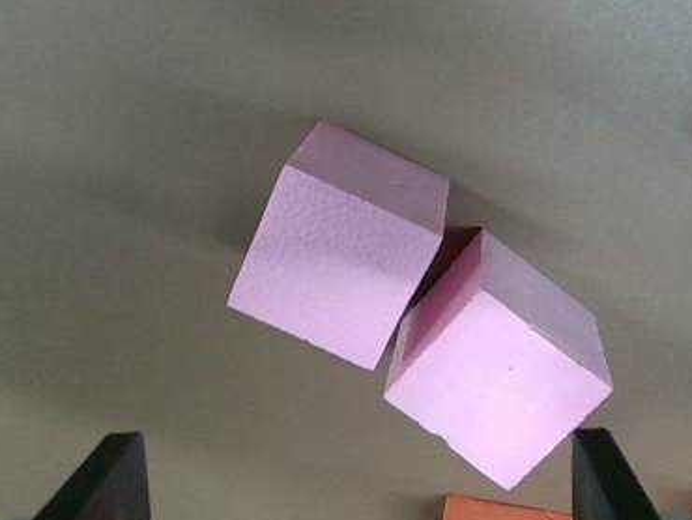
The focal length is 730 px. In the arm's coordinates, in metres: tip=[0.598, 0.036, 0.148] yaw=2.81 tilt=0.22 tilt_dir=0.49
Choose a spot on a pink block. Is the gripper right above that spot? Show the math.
Pink block: pixel (498, 361)
Going straight down, the gripper lands at: (411, 279)
Gap right in the image ≈ 0.030 m
Gap up in the image ≈ -0.033 m
Image right, in the arm's axes = (cos(yaw), sin(yaw)) = (cos(2.81), sin(2.81)) = (-0.946, 0.326)
Image up, in the arm's axes = (-sin(yaw), cos(yaw)) = (-0.326, -0.946)
Move = gap right × image right + gap up × image up = 0.030 × (-0.946, 0.326) + (-0.033) × (-0.326, -0.946) = (-0.018, 0.041) m
Goal = tip + move = (0.598, 0.036) + (-0.018, 0.041) = (0.580, 0.077) m
Length of the move = √((-0.018)² + 0.041²) = 0.045 m
Lined up (within 0.02 m)? 0.045 ≥ 0.02, so no
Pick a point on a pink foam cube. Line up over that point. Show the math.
Pink foam cube: pixel (348, 238)
Going straight down, the gripper lands at: (411, 279)
Gap right in the image ≈ -0.022 m
Gap up in the image ≈ 0.014 m
Image right, in the arm's axes = (cos(yaw), sin(yaw)) = (cos(2.81), sin(2.81)) = (-0.946, 0.326)
Image up, in the arm's axes = (-sin(yaw), cos(yaw)) = (-0.326, -0.946)
Move = gap right × image right + gap up × image up = -0.022 × (-0.946, 0.326) + 0.014 × (-0.326, -0.946) = (0.016, -0.020) m
Goal = tip + move = (0.598, 0.036) + (0.016, -0.020) = (0.614, 0.016) m
Length of the move = √(0.016² + (-0.020)²) = 0.026 m
Lined up before moving (within 0.02 m)? 0.026 ≥ 0.02, so no
